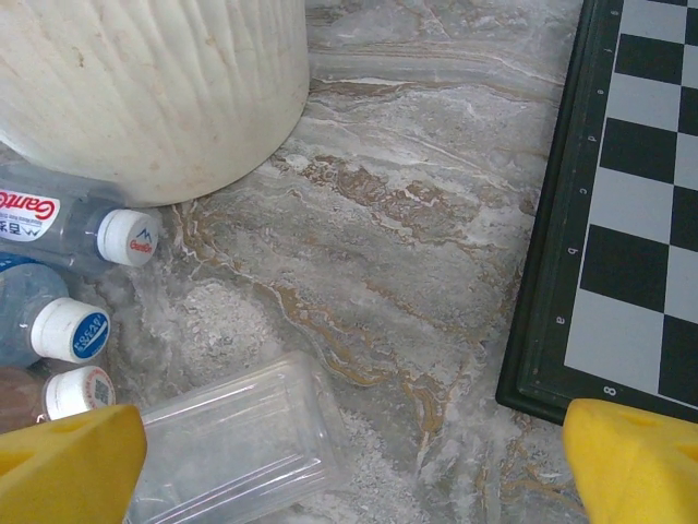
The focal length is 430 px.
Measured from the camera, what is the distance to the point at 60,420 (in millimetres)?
83

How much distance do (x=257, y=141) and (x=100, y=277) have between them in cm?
13.3

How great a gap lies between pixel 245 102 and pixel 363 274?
123mm

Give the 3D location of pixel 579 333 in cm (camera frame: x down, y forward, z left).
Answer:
(3.4, 20.0, -10.9)

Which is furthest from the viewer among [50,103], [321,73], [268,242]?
[321,73]

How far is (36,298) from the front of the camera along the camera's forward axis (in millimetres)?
216

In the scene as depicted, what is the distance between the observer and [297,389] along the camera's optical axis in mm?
235

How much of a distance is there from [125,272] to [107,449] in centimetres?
21.4

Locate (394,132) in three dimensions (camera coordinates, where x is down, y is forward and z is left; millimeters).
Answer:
(-94, 310, -32)

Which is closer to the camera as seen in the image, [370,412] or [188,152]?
[370,412]

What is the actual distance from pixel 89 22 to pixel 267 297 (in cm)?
15.7

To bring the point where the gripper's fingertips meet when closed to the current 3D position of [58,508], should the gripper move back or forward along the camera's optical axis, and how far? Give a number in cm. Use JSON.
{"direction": "back", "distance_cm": 2.5}

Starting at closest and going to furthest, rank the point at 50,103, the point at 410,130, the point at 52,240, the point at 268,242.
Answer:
the point at 50,103, the point at 52,240, the point at 268,242, the point at 410,130

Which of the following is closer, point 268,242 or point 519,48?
point 268,242

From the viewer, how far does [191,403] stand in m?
0.234

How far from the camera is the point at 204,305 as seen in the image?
259 millimetres

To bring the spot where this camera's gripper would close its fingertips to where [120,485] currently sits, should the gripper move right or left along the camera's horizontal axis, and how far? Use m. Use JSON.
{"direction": "left", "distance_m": 0.048}

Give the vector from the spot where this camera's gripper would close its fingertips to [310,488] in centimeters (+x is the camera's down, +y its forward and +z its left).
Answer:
(7.9, 12.0, 2.1)

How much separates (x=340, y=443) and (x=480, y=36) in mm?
330

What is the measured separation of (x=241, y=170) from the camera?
0.290 metres

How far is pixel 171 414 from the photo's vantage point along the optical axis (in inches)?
9.13

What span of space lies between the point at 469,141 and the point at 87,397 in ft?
0.911

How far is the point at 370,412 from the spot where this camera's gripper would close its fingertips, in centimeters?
14.2

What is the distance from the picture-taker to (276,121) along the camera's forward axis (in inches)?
11.21

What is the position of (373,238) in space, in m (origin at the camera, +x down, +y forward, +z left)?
(-0.015, 0.273, -0.015)

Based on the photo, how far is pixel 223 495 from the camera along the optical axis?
0.701ft
